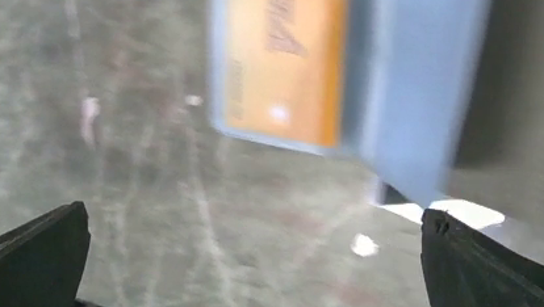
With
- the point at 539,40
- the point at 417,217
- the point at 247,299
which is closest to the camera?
the point at 539,40

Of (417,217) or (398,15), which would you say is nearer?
(398,15)

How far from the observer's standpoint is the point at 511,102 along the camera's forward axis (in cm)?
19.5

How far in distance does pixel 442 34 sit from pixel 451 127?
0.029 metres

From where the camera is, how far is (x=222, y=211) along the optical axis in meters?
0.284

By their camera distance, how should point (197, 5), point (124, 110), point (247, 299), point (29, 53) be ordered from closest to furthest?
point (197, 5) < point (247, 299) < point (124, 110) < point (29, 53)

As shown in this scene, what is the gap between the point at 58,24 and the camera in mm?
324

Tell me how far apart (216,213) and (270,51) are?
9.8 centimetres

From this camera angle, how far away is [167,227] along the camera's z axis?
1.017 feet

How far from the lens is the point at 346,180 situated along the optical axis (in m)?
0.239

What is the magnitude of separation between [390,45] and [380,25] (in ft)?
0.034

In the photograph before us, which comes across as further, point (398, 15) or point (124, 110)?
point (124, 110)

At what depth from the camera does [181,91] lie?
28.1 cm

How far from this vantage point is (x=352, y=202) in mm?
240

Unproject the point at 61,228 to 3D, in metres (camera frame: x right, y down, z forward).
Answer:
(-0.048, 0.017, 0.131)

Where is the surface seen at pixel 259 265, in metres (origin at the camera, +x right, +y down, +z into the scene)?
(-0.006, 0.055, 0.279)

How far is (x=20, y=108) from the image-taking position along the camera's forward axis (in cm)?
36.5

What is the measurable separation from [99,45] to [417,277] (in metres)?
0.203

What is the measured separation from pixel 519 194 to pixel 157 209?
0.616 ft

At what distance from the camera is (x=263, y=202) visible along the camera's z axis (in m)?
0.268

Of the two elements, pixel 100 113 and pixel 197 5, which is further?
pixel 100 113

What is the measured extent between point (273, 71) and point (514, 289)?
0.151 meters

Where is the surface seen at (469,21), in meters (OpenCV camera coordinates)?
(0.055, -0.037, 0.158)
